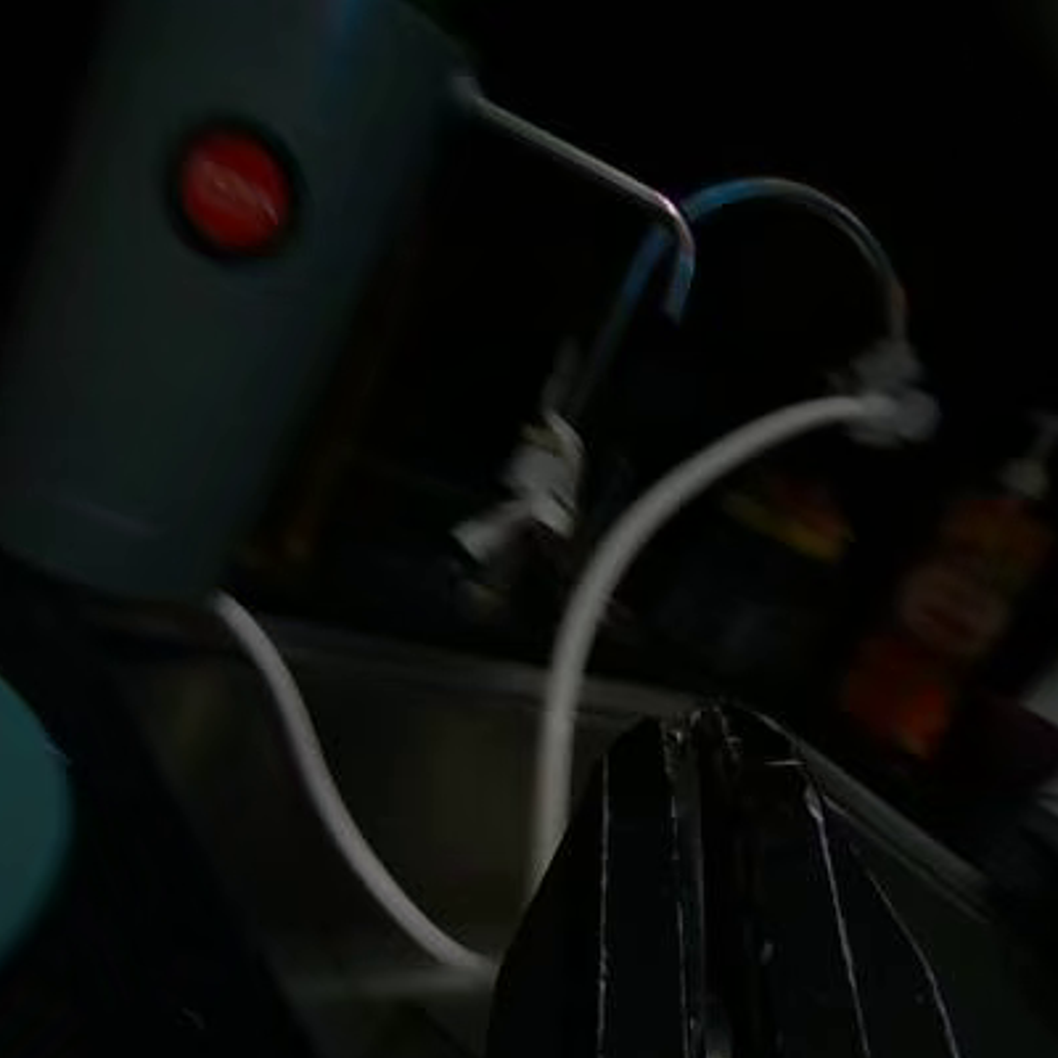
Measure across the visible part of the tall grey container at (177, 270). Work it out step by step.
True size: about 11.7 cm
Opposite edges: (45, 229), (345, 323)
Size in the image = sqrt((345 - 45)^2 + (323 - 229)^2) = 314 px
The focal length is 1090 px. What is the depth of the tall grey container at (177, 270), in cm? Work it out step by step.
Depth = focal length * true size / size in the image = 1090 * 11.7 / 314 = 40.6 cm
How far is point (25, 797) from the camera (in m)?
0.26
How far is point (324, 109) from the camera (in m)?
0.38
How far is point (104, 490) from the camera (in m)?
0.41
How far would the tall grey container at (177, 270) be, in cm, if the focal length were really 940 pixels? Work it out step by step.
Depth = focal length * true size / size in the image = 940 * 11.7 / 314 = 35.0 cm
